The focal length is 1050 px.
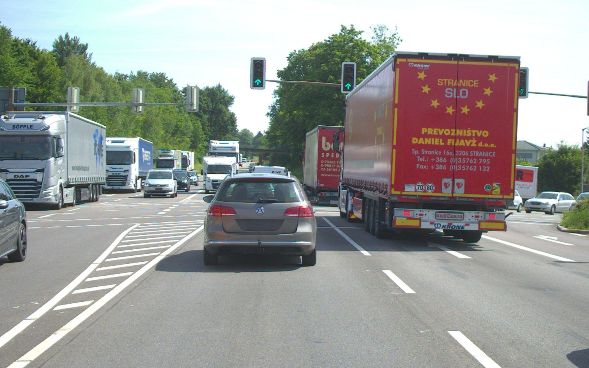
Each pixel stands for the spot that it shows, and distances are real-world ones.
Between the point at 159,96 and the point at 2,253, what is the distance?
41.9 meters

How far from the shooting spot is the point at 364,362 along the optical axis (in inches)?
331

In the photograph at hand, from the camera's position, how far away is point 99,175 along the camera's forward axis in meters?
50.7

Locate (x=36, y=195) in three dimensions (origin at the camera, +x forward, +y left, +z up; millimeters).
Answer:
(41217, 10055, -594)

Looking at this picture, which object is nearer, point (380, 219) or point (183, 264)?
point (183, 264)

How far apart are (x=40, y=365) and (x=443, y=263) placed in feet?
34.1

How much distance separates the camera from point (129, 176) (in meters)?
74.5

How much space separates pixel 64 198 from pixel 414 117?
77.0ft

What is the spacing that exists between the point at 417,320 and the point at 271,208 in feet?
16.3

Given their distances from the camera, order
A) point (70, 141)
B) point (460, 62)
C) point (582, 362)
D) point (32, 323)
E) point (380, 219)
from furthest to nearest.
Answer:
point (70, 141)
point (380, 219)
point (460, 62)
point (32, 323)
point (582, 362)

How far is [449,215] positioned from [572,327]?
35.9ft

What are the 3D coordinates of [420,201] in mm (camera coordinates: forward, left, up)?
(21105, -2577, -419)

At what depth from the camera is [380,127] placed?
26.0m

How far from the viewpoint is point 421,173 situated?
21064mm

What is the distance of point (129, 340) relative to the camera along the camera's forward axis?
31.0 feet

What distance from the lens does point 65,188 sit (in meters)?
41.7

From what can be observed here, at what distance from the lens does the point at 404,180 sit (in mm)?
21023

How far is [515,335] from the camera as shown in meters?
9.99

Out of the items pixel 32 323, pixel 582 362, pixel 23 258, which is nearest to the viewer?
pixel 582 362

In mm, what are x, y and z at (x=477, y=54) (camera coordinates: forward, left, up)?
(21017, -3694, 2492)

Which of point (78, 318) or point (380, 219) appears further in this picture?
point (380, 219)

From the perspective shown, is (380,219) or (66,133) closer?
(380,219)

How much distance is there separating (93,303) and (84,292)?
46.4 inches
